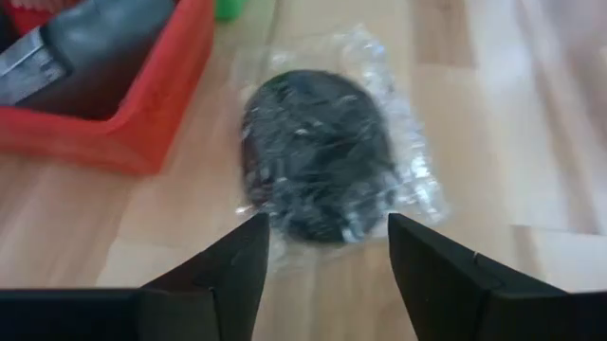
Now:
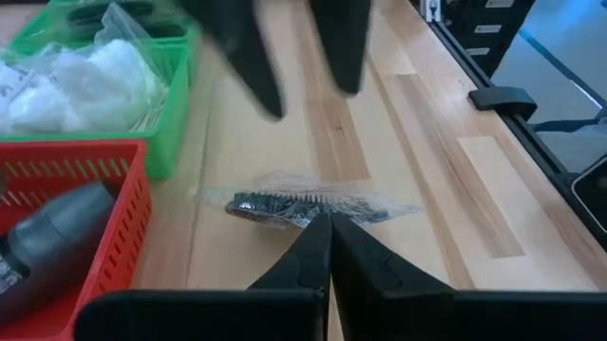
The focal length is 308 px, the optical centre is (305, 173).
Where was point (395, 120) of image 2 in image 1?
[518, 14]
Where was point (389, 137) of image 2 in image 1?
[508, 32]
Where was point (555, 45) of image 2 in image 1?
out of view
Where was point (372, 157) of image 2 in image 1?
[483, 50]
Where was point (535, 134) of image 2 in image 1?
out of view
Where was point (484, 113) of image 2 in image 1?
out of view
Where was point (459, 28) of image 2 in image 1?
out of view
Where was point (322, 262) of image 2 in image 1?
on the gripper
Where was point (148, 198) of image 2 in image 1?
[212, 30]
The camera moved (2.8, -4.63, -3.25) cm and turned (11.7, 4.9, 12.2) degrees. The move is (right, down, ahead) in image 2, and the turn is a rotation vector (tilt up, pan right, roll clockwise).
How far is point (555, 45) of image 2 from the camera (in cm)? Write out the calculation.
Match in image 1: out of view, so can't triangulate
Depth by eye ~ 208.5 cm
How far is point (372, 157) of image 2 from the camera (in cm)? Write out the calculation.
Match in image 1: (483, 50)
Lens distortion: small
With the camera's turn undone = (483, 50) rotated by (-11.7, -4.9, -12.2) degrees = (419, 93)
Parallax in y = 93 - 157 = -64 px
Pixels from centre = 93 - 173 = -80 px
Depth = (focal length * move down - pixels from centre * move ahead) / parallax = (308 * (-4.63) - (-80) * (-3.25)) / (-64) = (-1426.04 - 260) / (-64) = -1686.04 / (-64) = 26.3 cm
